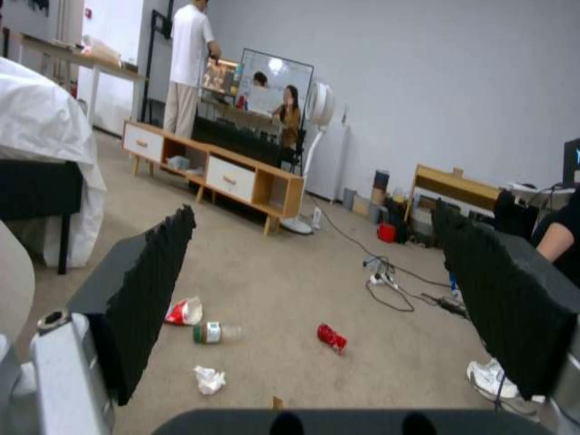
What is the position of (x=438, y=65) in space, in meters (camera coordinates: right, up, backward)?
(2.414, 1.835, -4.717)

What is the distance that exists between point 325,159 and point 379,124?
1.008 meters

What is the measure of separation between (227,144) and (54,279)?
182.2 centimetres

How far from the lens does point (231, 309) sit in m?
1.278

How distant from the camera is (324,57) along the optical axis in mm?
5243

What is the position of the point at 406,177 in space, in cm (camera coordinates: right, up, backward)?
(198.5, 49.7, -495.4)

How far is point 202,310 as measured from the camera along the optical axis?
1158mm

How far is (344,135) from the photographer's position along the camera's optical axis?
5.084 m

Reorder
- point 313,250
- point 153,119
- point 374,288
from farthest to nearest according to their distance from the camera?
point 153,119
point 313,250
point 374,288

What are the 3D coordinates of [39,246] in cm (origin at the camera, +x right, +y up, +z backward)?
(-102.8, -9.1, -120.7)

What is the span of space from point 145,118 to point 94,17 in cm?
148.2

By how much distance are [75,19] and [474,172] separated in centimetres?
723.9

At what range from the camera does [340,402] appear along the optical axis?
978mm

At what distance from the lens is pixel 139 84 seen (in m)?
4.370

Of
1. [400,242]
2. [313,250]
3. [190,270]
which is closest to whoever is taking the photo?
[190,270]

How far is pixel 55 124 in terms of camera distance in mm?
996

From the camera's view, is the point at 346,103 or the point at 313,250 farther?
the point at 346,103

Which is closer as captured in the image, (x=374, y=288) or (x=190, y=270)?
(x=190, y=270)

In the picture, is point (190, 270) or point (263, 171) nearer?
point (190, 270)

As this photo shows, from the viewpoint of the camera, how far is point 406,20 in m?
4.816

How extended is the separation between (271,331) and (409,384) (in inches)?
22.70

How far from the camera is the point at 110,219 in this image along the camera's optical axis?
174.3 centimetres

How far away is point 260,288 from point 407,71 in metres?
4.464
